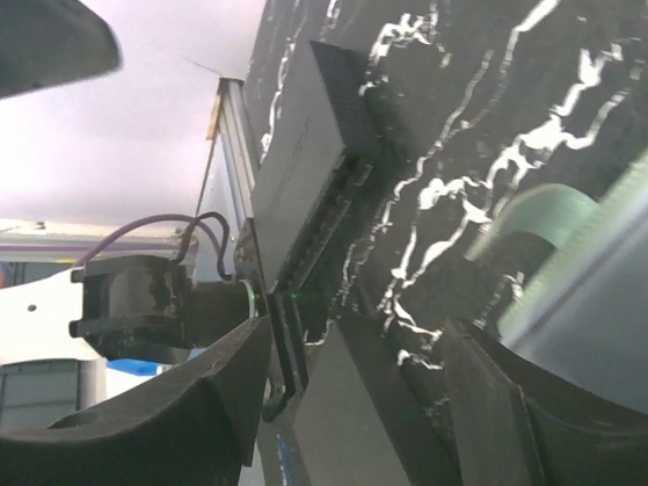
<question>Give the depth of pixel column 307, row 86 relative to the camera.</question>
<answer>13.1in.</answer>
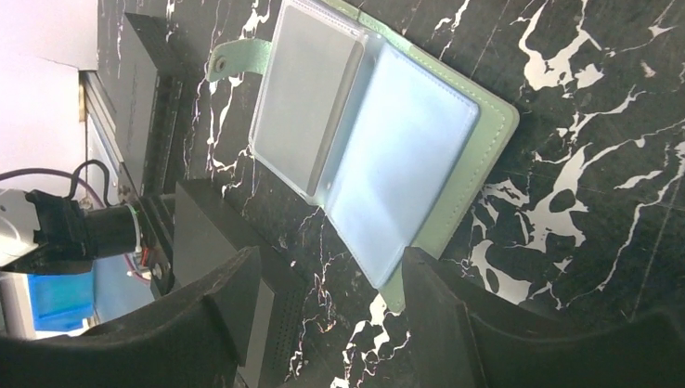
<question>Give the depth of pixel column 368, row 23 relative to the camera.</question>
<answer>7.5in.</answer>
